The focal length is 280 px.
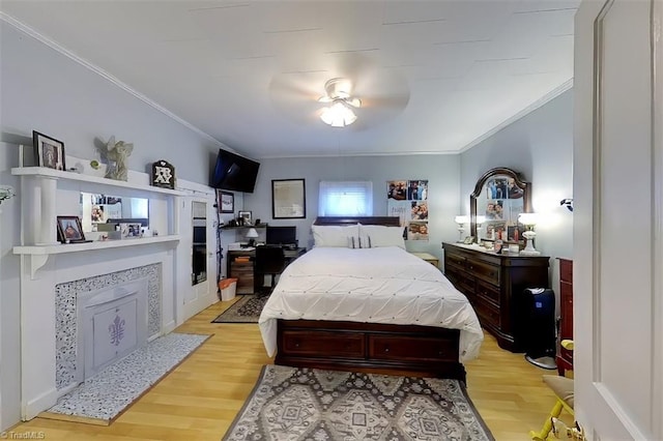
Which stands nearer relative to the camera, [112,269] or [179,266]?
[112,269]

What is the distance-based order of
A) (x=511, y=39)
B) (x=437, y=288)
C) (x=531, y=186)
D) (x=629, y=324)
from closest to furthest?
(x=629, y=324) < (x=511, y=39) < (x=437, y=288) < (x=531, y=186)

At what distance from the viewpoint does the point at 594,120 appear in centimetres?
71

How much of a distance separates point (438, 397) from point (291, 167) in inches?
177

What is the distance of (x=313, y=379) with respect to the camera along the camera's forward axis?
7.67ft

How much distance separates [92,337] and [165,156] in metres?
2.01

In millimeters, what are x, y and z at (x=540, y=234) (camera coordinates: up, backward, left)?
(-152, -3039, -2264)

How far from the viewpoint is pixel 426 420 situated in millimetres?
1874

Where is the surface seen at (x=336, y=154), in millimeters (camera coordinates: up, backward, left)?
(1274, -5426, -90)

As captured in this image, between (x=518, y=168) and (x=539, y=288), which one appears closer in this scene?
(x=539, y=288)

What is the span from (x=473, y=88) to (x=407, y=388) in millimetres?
2748

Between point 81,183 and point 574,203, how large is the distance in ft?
10.2

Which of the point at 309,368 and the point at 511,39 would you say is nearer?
the point at 511,39

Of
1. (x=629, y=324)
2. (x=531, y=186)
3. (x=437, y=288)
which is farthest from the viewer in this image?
(x=531, y=186)

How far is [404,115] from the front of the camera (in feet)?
11.1

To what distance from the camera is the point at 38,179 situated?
189 centimetres

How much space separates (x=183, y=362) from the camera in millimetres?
2633

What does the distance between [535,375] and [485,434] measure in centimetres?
105

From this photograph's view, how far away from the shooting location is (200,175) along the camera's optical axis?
415cm

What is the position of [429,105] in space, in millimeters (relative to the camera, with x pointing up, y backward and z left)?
(1271, -3084, -1077)

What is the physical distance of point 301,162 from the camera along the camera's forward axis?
5.53 m

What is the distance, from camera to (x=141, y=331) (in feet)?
9.52

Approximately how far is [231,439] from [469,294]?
10.3ft
